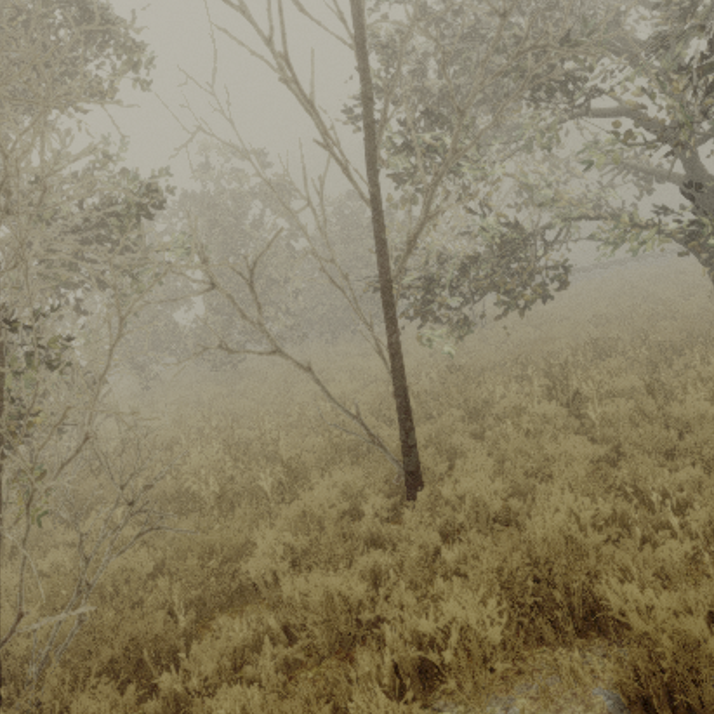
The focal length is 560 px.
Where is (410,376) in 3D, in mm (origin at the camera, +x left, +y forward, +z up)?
(-1262, 13262, -370)

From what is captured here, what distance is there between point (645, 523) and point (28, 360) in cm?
620

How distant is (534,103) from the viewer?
8.00 m

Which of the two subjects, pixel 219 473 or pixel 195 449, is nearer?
pixel 219 473

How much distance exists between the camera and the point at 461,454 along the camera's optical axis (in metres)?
8.09

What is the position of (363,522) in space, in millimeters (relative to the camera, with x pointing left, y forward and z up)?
(-73, 6404, -1762)

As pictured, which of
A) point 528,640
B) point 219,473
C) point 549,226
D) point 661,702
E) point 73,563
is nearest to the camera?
point 661,702

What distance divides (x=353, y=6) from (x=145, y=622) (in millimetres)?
6337

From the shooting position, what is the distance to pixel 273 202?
16980 mm

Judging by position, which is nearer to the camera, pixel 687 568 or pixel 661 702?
pixel 661 702

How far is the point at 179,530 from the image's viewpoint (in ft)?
15.5

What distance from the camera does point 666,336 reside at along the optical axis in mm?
11179

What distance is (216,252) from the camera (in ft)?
54.6

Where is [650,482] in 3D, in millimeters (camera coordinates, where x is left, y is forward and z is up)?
(-2962, 5827, -1219)

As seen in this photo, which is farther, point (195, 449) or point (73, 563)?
point (195, 449)

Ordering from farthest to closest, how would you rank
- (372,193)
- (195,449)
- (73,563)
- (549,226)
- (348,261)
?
(348,261) → (549,226) → (195,449) → (73,563) → (372,193)

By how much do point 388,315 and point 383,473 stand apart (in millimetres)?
2154

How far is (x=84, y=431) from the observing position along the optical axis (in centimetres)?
523

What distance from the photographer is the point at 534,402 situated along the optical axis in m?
8.41

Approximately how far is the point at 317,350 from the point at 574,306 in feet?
29.8

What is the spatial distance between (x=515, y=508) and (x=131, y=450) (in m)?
6.87

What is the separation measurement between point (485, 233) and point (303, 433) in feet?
15.4

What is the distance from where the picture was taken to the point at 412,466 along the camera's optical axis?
6.71 meters
